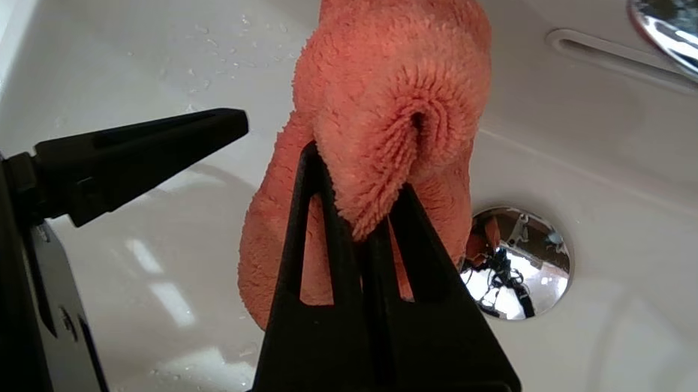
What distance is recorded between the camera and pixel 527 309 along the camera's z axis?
0.28m

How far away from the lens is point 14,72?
0.25 metres

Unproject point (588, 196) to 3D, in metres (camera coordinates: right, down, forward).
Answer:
(0.130, 0.000, 0.272)

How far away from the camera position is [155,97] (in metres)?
0.30

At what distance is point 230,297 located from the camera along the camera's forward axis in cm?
31.7

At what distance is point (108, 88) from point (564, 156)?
27.3cm

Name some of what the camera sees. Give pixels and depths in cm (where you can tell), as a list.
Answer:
- off-white sink basin [657, 200]: 26.2 cm
- orange-red fluffy towel [390, 73]
- chrome drain plug [518, 263]: 28.2 cm

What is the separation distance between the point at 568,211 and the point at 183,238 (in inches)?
9.33

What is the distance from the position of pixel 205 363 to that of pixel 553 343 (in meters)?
0.21

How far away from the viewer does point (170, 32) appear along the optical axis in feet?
0.96

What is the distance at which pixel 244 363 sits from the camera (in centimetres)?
31.6

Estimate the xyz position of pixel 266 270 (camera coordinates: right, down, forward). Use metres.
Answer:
(-0.023, 0.021, 0.134)

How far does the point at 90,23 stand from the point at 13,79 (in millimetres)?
53

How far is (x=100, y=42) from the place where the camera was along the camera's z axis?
0.911ft

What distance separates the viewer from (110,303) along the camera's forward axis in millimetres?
325
